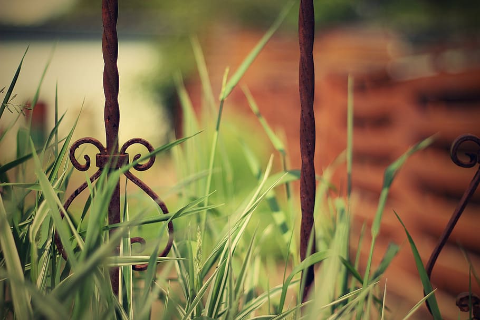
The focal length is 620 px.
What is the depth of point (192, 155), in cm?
87.5
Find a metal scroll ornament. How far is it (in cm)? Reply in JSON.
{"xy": [109, 165], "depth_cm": 59.8}
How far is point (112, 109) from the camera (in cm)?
60.0
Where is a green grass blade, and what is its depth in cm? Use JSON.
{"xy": [384, 196], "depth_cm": 65.8}
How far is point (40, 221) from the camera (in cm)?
60.8
